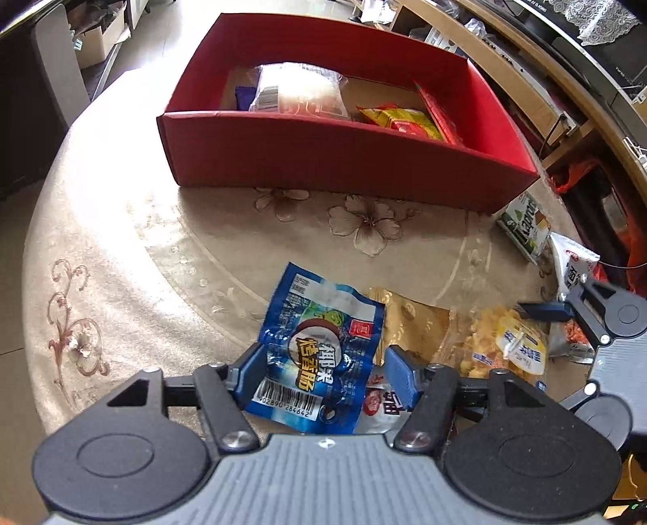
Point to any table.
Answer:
(x=121, y=242)
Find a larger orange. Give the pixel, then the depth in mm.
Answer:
I don't see a larger orange.
